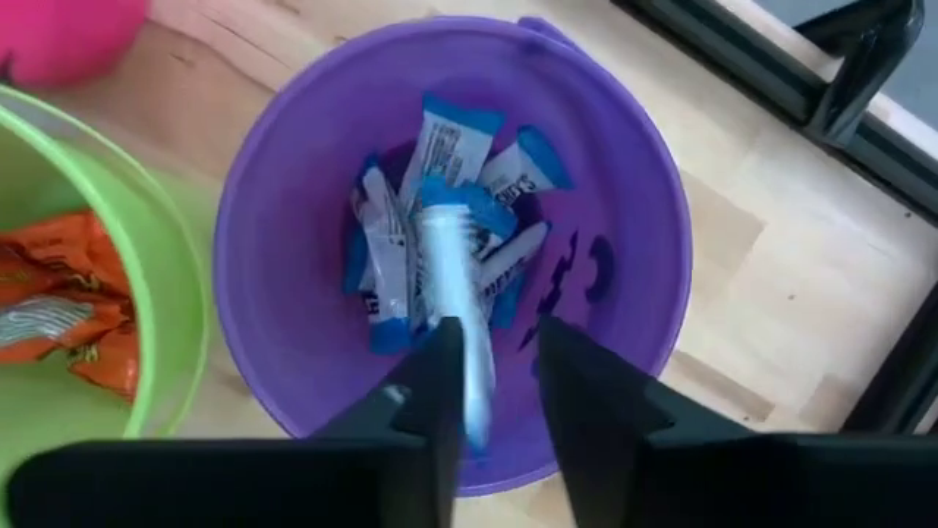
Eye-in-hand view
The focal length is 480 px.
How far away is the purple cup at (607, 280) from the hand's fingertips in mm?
Close to 99 mm.
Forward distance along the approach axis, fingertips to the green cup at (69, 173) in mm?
Roughly 36 mm.
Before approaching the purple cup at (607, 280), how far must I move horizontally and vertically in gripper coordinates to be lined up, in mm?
Go 47 mm right and 20 mm down.
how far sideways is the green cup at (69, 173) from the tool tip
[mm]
121 mm left, approximately.
